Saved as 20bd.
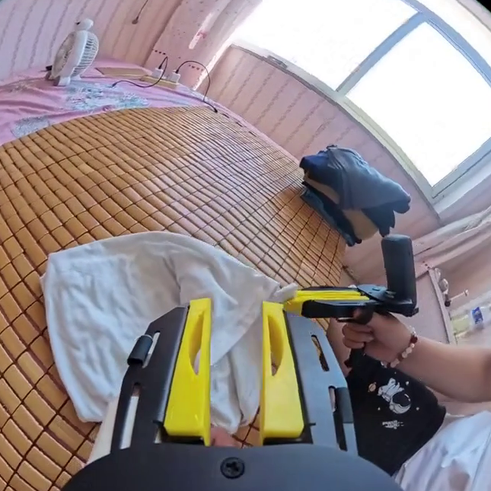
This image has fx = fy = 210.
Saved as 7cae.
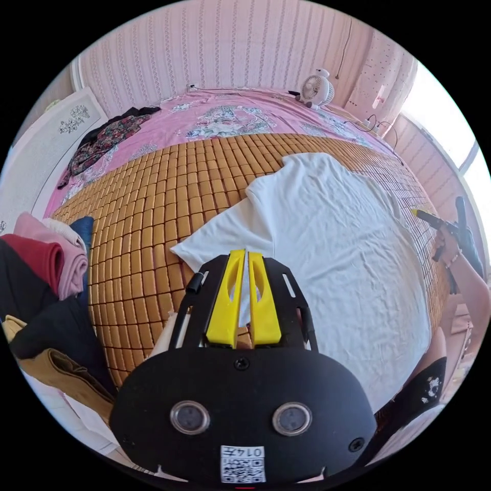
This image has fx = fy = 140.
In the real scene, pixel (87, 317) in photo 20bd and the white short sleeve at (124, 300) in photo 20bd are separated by 0.05m, point to point.
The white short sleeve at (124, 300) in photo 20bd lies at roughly 0.24m from the camera.
